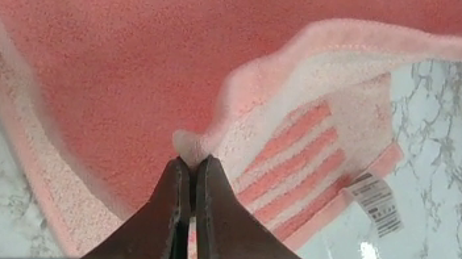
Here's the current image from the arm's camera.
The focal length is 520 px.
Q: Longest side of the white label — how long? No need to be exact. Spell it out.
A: Four centimetres
